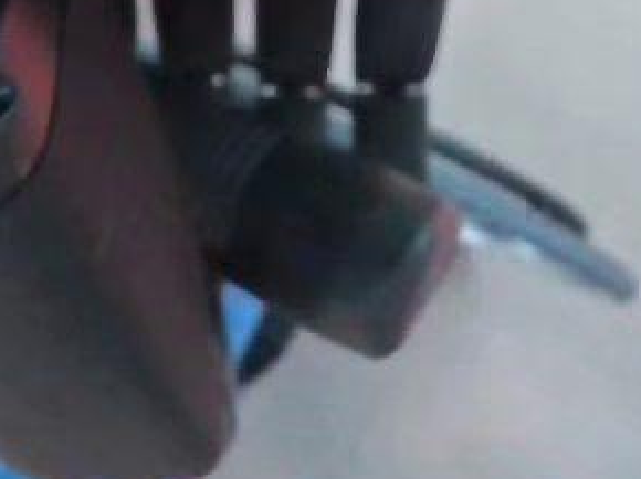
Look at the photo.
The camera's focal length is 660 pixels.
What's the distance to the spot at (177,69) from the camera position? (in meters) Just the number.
0.127
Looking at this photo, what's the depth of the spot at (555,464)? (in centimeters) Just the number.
79.6
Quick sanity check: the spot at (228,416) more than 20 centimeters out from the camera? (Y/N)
N
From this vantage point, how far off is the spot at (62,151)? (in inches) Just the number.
2.4
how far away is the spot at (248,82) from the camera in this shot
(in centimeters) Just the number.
13.0
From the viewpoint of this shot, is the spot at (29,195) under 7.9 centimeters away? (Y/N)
Y
